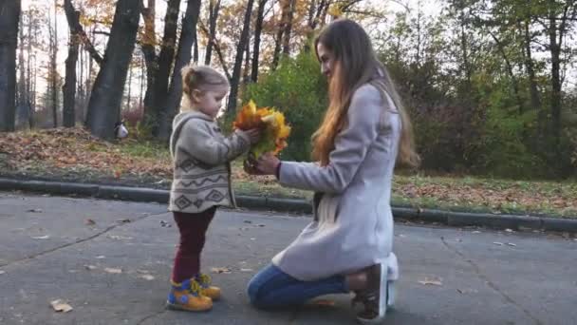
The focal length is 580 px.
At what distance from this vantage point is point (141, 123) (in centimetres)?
2003

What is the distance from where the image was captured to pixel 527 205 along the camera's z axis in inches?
322

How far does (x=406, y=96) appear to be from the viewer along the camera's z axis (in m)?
17.2

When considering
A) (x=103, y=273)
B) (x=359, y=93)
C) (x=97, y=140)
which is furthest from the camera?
(x=97, y=140)

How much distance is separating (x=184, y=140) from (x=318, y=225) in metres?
0.85

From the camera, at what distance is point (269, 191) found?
805 cm

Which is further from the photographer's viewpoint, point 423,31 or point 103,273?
point 423,31

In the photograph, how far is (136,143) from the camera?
16.5 m

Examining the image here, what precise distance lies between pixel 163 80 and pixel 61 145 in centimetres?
965

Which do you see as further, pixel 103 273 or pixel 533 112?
pixel 533 112

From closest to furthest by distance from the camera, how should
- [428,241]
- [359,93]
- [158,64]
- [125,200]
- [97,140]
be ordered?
1. [359,93]
2. [428,241]
3. [125,200]
4. [97,140]
5. [158,64]

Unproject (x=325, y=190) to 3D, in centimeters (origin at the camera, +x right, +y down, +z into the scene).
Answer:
(19, 15, 303)

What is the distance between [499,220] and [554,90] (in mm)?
15935

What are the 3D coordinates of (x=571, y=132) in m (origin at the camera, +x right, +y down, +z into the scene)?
(8.97, -0.95, 18.36)

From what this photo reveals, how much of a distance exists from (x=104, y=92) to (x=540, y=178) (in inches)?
504

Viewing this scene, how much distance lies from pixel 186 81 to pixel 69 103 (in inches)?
944

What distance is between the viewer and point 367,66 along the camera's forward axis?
121 inches

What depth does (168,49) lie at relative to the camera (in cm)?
2075

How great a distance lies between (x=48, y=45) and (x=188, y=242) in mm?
51598

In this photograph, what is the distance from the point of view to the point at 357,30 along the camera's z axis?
306 cm

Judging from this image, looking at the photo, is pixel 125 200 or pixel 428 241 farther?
pixel 125 200

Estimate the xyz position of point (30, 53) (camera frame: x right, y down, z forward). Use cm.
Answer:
(-2316, -977, 5209)

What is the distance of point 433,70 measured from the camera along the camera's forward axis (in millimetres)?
18281
